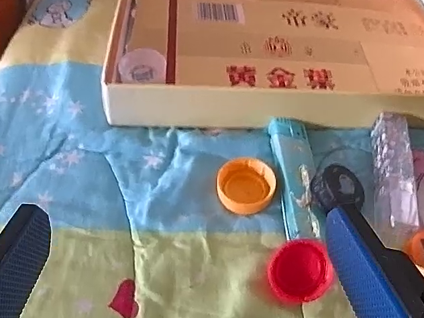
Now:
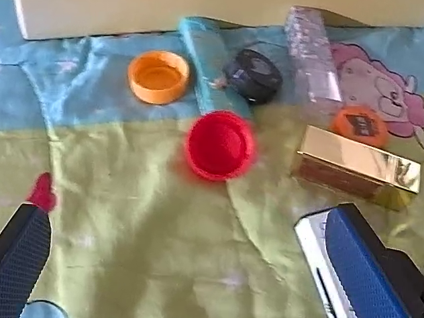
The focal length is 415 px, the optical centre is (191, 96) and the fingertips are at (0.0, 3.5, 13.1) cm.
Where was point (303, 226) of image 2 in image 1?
out of view
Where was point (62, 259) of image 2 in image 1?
out of view
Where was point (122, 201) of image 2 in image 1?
[201, 316]
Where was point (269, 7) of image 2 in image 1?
[357, 112]
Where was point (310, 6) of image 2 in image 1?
[397, 111]
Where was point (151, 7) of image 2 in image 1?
[241, 107]
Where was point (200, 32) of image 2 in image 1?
[288, 137]
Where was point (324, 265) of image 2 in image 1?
out of view
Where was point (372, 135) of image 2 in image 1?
out of view
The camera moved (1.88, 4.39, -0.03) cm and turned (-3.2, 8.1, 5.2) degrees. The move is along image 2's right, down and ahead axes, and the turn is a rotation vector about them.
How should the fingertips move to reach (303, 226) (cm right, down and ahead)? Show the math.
Same point in image 1: out of view, so can't triangulate
Estimated depth ≈ 16.1 cm
Right of the camera ≈ 4.6 cm
Down from the camera ≈ 5.3 cm
Offset = (right, down, depth) - fingertips = (4.6, 5.3, 16.1) - (0.0, 3.5, 13.1) = (4.6, 1.8, 3.0) cm
Would closing now pinch that exact spot? no
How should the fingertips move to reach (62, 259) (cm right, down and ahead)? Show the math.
Same point in image 1: out of view, so can't triangulate
Estimated depth ≈ 15.0 cm
Right of the camera ≈ -5.1 cm
Down from the camera ≈ 6.4 cm
Offset = (right, down, depth) - fingertips = (-5.1, 6.4, 15.0) - (0.0, 3.5, 13.1) = (-5.1, 2.9, 1.9) cm
Would closing now pinch that exact spot? no
